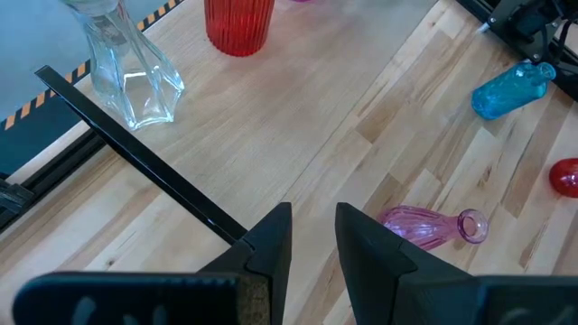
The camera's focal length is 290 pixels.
If a scanner read the photo column by column starting from the right, which would it reach first: the black metal bar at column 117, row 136 or the pink vase at column 420, row 225? -> the pink vase
If something is placed just right of the black metal bar in the picture, is it on the side of the black metal bar that faces the pink vase at column 420, row 225? -> yes
Subtracting the camera distance of the pink vase at column 420, row 225 from that of the ribbed red vase at column 237, row 18, is the result negative or positive? -> negative
Using screen coordinates where y increases downward, is the dy needed to move a cursor from the pink vase at column 420, row 225 to the ribbed red vase at column 237, row 18 negative or positive? -> negative
